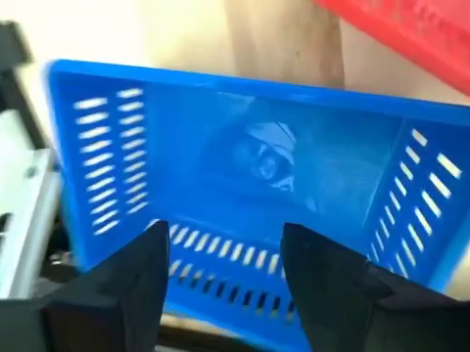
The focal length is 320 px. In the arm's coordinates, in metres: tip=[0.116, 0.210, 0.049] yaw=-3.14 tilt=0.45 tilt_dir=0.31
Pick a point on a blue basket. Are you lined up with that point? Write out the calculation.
Blue basket: at (228, 155)
Where the gripper would land: (276, 160)
Error right in the image ≈ -0.025 m
Error up in the image ≈ -0.002 m
Image right, in the arm's axes = (cos(yaw), sin(yaw)) = (cos(-3.14), sin(-3.14)) = (-1.000, -0.002)
Image up, in the arm's axes = (-sin(yaw), cos(yaw)) = (0.002, -1.000)
Move = error right · image right + error up · image up = -0.025 · (-1.000, -0.002) + (-0.002) · (0.002, -1.000) = (0.025, 0.002) m
Goal = tip + move = (0.116, 0.210) + (0.025, 0.002) = (0.141, 0.212) m
Length of the move = √(0.025² + 0.002²) = 0.025 m
Lined up (within 0.02 m)? 0.025 ≥ 0.02, so no
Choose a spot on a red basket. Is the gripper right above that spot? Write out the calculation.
Red basket: at (452, 39)
Where the gripper would land: (276, 160)
Error right in the image ≈ 0.048 m
Error up in the image ≈ 0.062 m
Image right, in the arm's axes = (cos(yaw), sin(yaw)) = (cos(-3.14), sin(-3.14)) = (-1.000, -0.002)
Image up, in the arm's axes = (-sin(yaw), cos(yaw)) = (0.002, -1.000)
Move = error right · image right + error up · image up = 0.048 · (-1.000, -0.002) + 0.062 · (0.002, -1.000) = (-0.048, -0.062) m
Goal = tip + move = (0.116, 0.210) + (-0.048, -0.062) = (0.068, 0.148) m
Length of the move = √((-0.048)² + (-0.062)²) = 0.078 m
Lined up (within 0.02 m)? 0.078 ≥ 0.02, so no
